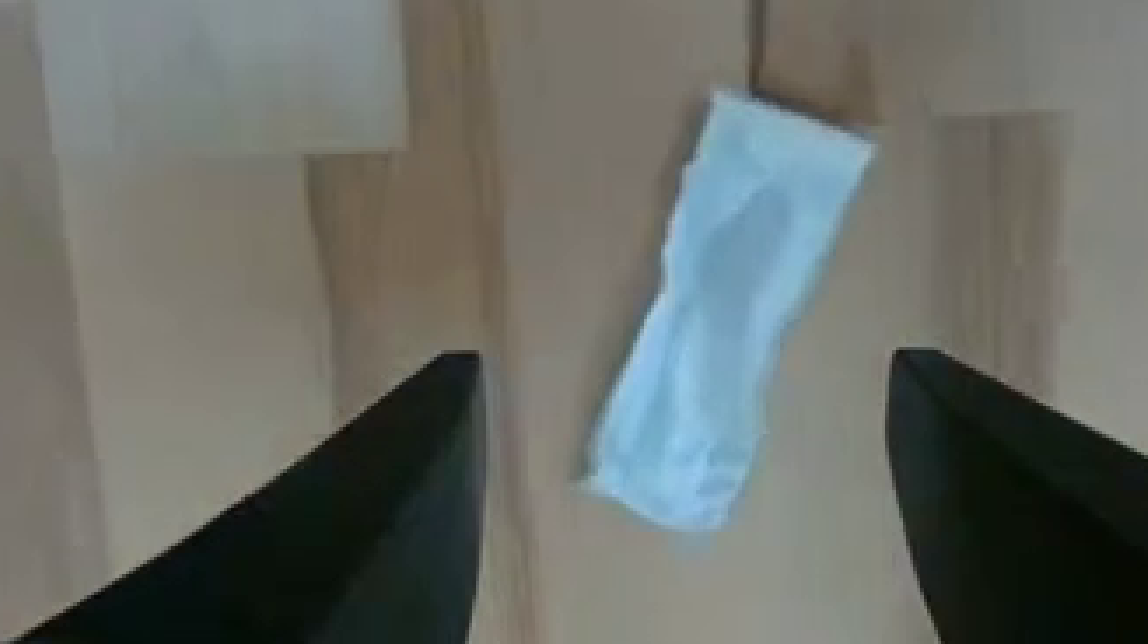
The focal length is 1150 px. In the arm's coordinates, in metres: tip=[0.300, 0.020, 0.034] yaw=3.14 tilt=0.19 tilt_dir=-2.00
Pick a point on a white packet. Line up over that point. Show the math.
White packet: at (726, 306)
Going straight down, the gripper lands at: (662, 302)
Offset right in the picture ~ 0.009 m
Offset up in the picture ~ -0.001 m
Picture right, in the arm's axes = (cos(yaw), sin(yaw)) = (cos(3.14), sin(3.14)) = (-1.000, 0.002)
Picture up, in the arm's axes = (-sin(yaw), cos(yaw)) = (-0.002, -1.000)
Move = offset right * picture right + offset up * picture up = 0.009 * (-1.000, 0.002) + (-0.001) * (-0.002, -1.000) = (-0.009, 0.001) m
Target = tip + move = (0.300, 0.020) + (-0.009, 0.001) = (0.291, 0.021) m
Length of the move = sqrt((-0.009)**2 + 0.001**2) = 0.009 m
Already lined up (within 0.02 m)? 0.009 < 0.02, so yes
